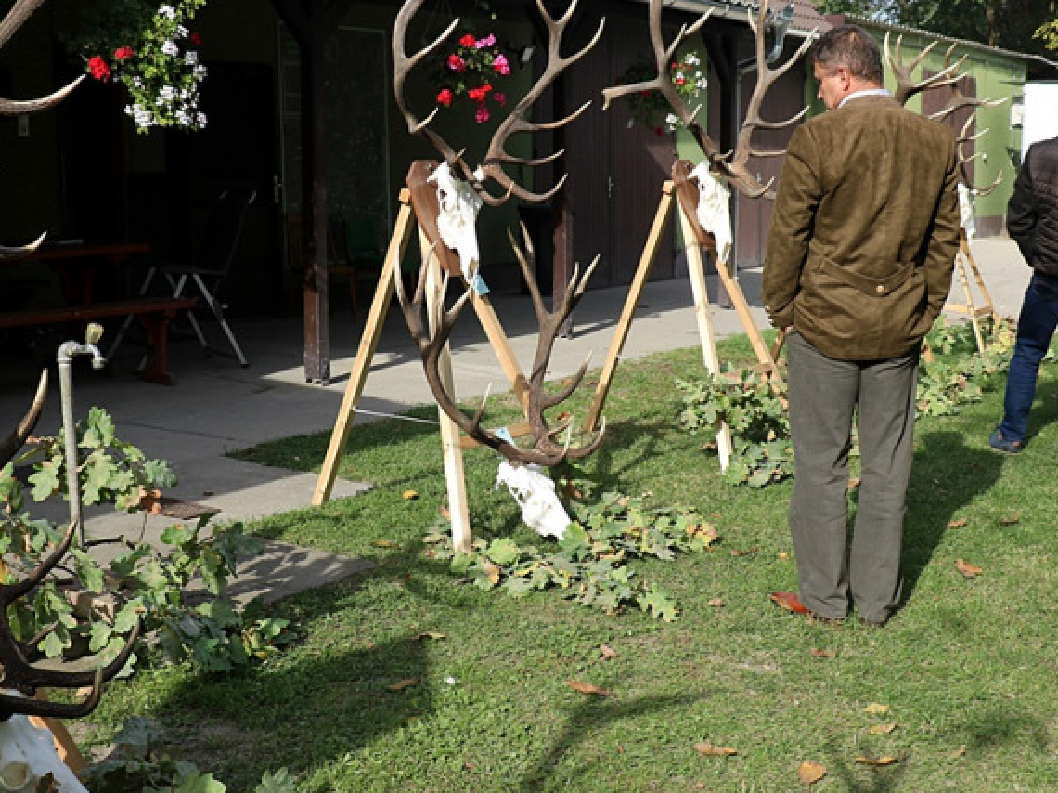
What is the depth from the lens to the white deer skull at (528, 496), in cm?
534.8
